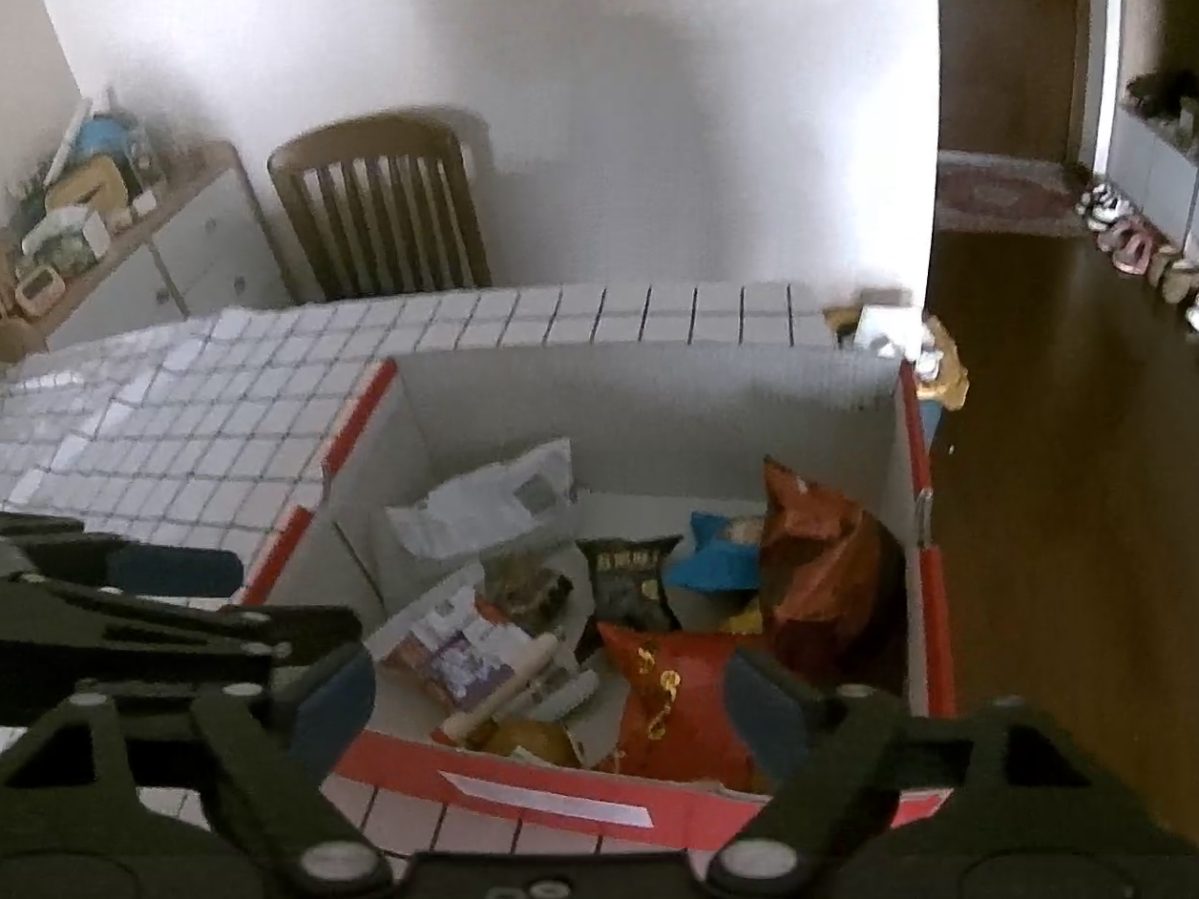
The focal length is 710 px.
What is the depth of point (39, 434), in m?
0.665
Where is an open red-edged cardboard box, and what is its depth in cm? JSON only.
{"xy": [916, 529], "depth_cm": 25.2}
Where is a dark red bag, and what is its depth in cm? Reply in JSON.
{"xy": [816, 567], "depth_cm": 25.5}
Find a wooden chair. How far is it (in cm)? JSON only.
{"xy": [387, 214], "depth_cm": 124.7}
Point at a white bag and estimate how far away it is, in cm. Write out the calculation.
Pixel: (492, 500)
Endpoints: (400, 546), (576, 483)
Span in pixels = √((576 − 400)² + (546 − 483)²) = 187 px
Actual span ≈ 10.3 cm
Depth = focal length × actual span / span in pixels = 710 × 10.3 / 187 = 39.1 cm
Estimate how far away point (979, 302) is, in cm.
168.5
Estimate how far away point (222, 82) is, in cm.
109.7
